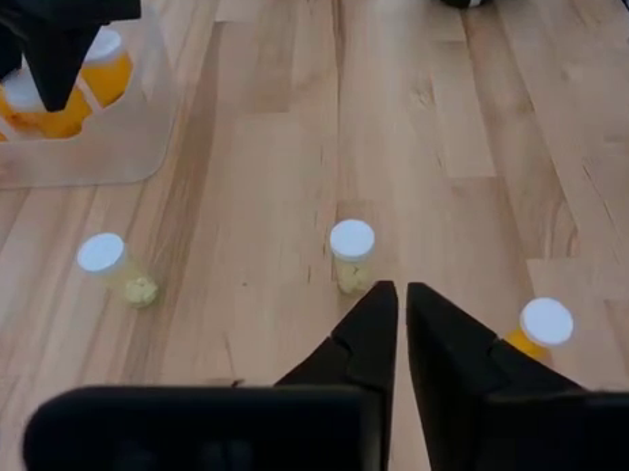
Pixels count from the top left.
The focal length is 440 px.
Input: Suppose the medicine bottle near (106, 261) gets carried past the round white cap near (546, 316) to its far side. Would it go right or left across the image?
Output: right
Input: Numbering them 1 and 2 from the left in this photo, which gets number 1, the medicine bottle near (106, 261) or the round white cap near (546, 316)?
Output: the medicine bottle
